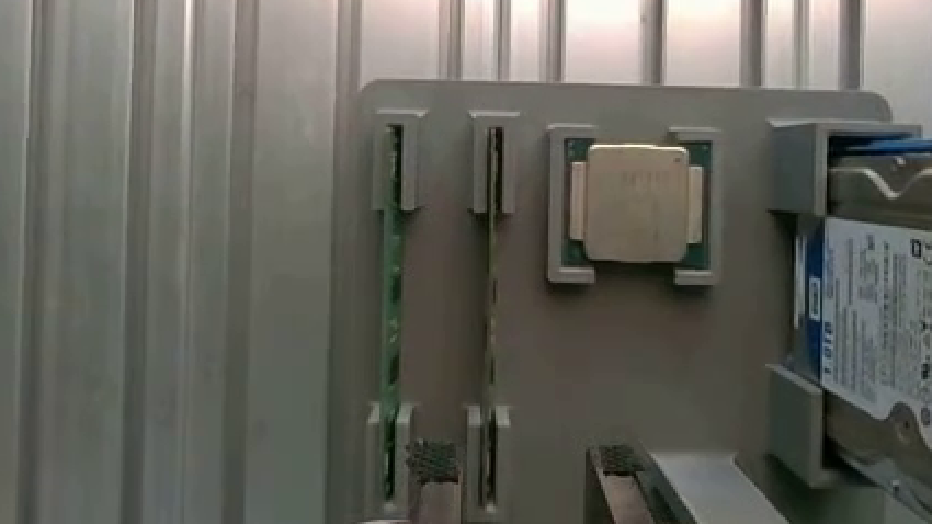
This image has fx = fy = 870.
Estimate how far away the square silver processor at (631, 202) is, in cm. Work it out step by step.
Actual size ≈ 4.3 cm
Opposite edges: (631, 145), (631, 262)
Size in the image = 262 - 145 = 117 px
Distance = focal length * actual size / size in the image = 870 * 4.3 / 117 = 32.0 cm
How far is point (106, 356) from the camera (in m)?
0.331
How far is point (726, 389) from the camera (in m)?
0.332
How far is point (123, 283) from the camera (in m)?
0.332
